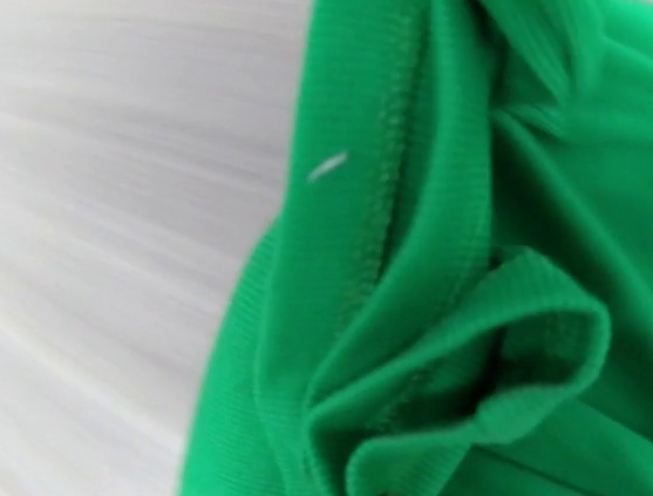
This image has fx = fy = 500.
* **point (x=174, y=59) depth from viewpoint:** 193mm.
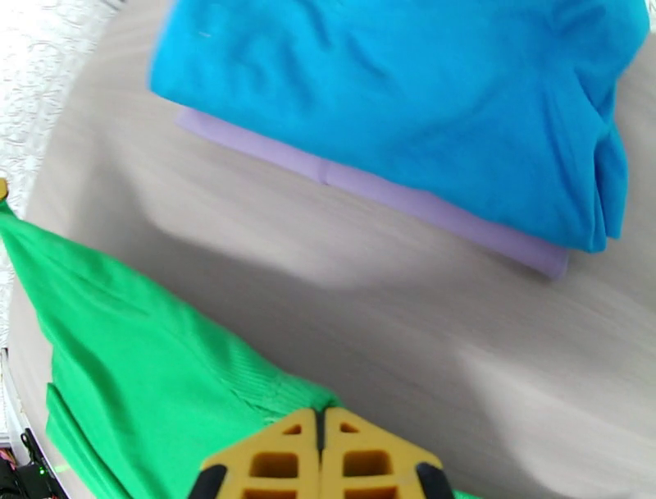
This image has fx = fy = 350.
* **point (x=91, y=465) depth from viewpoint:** 209mm.
